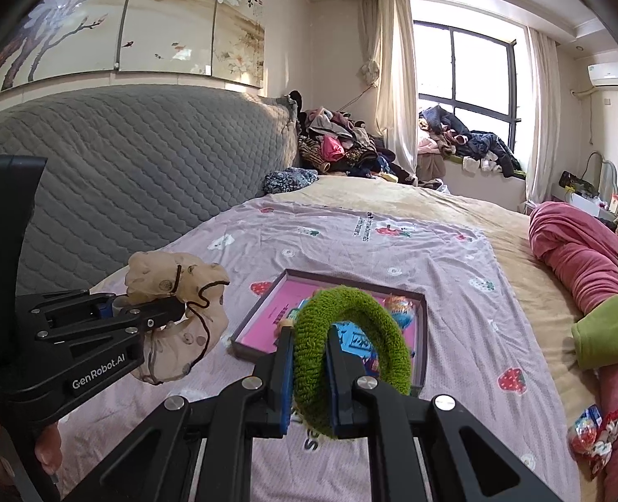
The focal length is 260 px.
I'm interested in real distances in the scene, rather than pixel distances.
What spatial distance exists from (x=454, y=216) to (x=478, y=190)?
1.817m

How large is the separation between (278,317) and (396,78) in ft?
8.543

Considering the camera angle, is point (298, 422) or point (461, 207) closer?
point (298, 422)

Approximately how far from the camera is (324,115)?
6.234 ft

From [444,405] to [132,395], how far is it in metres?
0.411

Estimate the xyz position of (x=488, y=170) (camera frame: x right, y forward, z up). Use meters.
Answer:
(1.938, 2.153, 0.916)

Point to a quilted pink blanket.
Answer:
(578, 260)

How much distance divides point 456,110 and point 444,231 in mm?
2856

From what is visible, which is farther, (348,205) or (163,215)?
(348,205)

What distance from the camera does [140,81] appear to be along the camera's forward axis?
0.722 meters

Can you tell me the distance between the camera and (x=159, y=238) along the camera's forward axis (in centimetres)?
75.1

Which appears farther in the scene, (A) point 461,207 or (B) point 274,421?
(A) point 461,207

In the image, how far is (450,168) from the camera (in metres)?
2.355

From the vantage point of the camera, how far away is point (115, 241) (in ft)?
1.930

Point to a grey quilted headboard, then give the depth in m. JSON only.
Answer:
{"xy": [118, 173], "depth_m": 0.580}

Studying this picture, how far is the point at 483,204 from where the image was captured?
4.220ft

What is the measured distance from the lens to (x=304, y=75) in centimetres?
220.3

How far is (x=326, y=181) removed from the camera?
1567mm

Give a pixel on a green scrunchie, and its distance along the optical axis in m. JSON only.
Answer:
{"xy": [389, 331], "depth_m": 0.128}

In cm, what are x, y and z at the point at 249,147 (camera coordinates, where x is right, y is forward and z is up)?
(-30.7, 121.2, 53.6)
